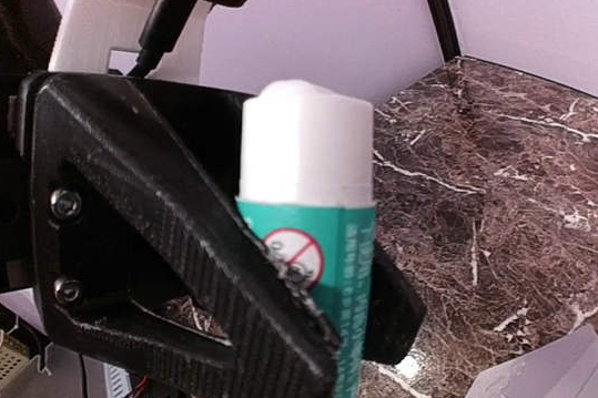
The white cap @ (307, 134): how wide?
2.0 cm.

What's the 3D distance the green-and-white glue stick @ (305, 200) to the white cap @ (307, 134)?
0.9 cm.

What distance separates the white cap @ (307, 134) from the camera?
5.2 cm.

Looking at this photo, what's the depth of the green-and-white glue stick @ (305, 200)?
5.3 cm.

